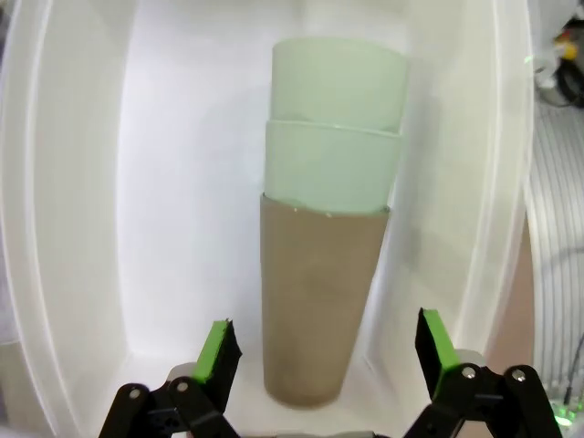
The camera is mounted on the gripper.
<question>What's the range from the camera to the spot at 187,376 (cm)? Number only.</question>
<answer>9.7</answer>
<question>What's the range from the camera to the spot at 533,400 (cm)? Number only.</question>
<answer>6.7</answer>
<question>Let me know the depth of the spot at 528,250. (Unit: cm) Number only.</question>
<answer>34.7</answer>
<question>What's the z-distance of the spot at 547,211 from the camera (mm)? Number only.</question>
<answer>514</answer>
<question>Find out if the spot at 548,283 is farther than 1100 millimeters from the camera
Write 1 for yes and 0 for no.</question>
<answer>0</answer>
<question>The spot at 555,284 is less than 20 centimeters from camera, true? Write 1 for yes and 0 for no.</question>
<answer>0</answer>
